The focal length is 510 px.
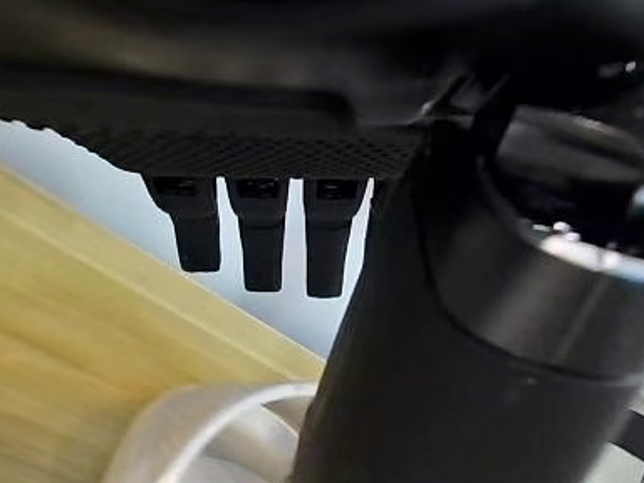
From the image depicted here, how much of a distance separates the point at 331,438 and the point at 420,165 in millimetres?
42

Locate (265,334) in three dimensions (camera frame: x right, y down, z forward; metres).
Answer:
(-0.035, 0.059, 0.322)

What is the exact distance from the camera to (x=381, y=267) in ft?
0.218

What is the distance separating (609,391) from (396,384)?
0.025m

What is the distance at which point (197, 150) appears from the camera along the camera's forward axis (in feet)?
0.270

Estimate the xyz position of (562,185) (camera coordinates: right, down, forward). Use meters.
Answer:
(0.027, -0.006, 0.058)

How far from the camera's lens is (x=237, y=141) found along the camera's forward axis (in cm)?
7.8

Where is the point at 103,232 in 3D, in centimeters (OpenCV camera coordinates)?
(-11.5, -0.5, 27.0)

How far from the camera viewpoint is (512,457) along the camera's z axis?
0.063 meters

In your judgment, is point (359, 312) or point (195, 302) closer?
point (359, 312)

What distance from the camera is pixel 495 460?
0.063 m

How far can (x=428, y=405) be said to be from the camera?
0.206 ft

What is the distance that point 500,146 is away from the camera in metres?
0.056

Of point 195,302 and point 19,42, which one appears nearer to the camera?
point 19,42

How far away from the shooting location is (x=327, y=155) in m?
0.079

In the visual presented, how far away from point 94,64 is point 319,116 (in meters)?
0.025

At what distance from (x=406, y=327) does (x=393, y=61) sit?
3.1 centimetres

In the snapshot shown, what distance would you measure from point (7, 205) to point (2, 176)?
0.014m

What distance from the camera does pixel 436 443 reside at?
0.064 metres

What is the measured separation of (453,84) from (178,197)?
0.303 feet
